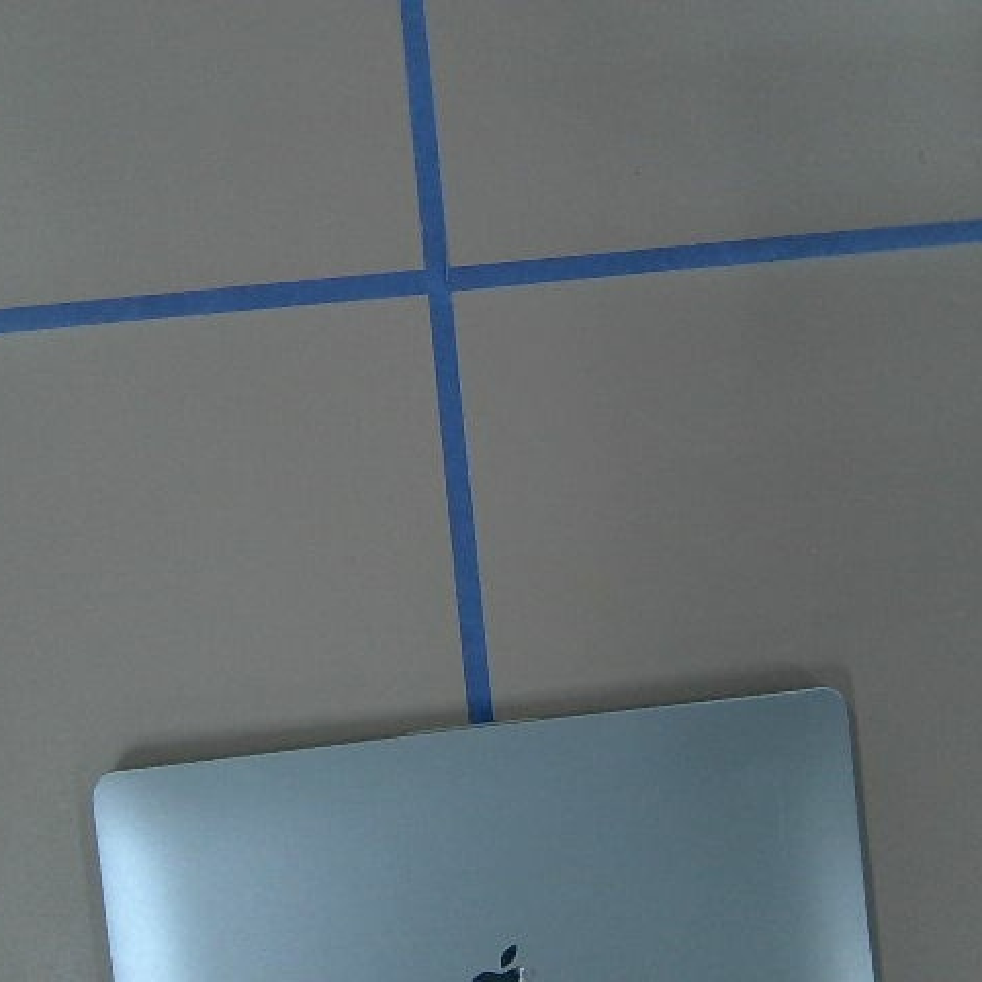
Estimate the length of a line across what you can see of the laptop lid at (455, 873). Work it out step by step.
Actual size ~ 30.6 cm
Opposite edges: (106, 909), (858, 833)
Size in pixels = sqrt((858 - 106)**2 + (909 - 833)**2) = 756 px
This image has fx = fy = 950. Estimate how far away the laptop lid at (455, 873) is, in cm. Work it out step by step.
Distance = focal length * actual size / size in pixels = 950 * 30.6 / 756 = 38.5 cm
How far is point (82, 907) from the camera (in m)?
0.387
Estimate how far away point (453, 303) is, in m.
0.391
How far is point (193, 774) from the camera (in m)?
0.379
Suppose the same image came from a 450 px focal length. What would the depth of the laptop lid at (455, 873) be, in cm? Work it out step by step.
Distance = focal length * actual size / size in pixels = 450 * 30.6 / 756 = 18.2 cm
